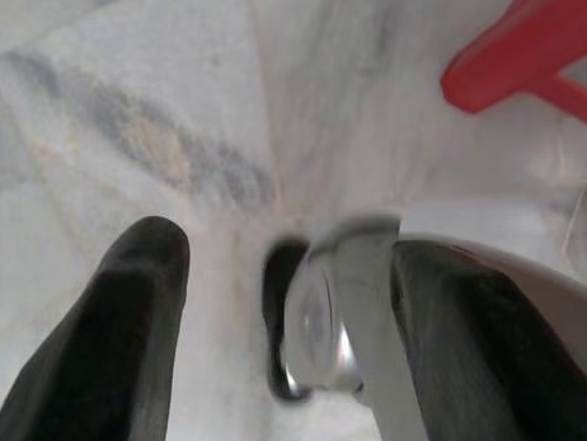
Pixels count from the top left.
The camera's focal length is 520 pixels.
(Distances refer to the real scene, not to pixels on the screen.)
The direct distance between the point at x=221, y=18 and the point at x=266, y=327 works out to 390mm.
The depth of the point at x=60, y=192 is 620mm.
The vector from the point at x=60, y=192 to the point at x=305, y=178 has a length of 304mm.
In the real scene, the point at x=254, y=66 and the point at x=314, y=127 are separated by 107mm, point to point.
